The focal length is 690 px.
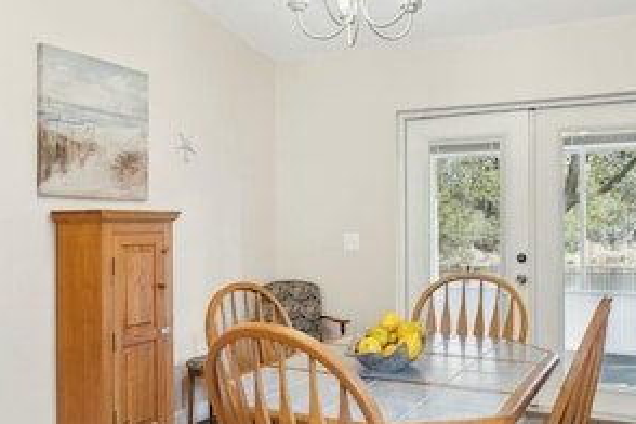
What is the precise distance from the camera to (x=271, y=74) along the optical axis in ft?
16.3

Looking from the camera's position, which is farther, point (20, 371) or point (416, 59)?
point (416, 59)

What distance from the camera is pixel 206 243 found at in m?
4.21

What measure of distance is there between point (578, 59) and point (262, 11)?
1913mm

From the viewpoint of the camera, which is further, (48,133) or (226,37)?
(226,37)

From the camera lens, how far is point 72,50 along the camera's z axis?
3.34m

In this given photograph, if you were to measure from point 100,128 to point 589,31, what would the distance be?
9.16 feet

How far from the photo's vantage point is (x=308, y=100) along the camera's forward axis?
4878 millimetres

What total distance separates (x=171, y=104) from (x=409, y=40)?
1.59 metres

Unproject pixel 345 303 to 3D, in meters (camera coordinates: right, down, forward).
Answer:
(0.19, 0.63, 4.65)

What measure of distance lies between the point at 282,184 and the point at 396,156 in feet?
2.93

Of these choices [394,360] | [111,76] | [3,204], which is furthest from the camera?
[111,76]

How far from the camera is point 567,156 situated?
161 inches

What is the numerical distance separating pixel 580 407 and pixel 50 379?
2.40 m

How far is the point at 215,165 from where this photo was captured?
170 inches

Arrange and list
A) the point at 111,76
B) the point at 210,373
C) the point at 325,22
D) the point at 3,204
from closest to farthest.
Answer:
the point at 210,373
the point at 3,204
the point at 111,76
the point at 325,22

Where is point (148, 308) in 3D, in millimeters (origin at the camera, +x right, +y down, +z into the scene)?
(-813, 467, 3320)

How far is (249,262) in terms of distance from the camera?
15.1 feet

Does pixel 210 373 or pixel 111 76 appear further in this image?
pixel 111 76

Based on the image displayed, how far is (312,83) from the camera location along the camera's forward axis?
16.0 feet

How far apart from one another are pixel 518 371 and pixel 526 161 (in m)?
2.26

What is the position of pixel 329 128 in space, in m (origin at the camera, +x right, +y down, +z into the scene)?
(0.09, -0.58, 4.79)

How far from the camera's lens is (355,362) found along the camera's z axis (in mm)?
2305
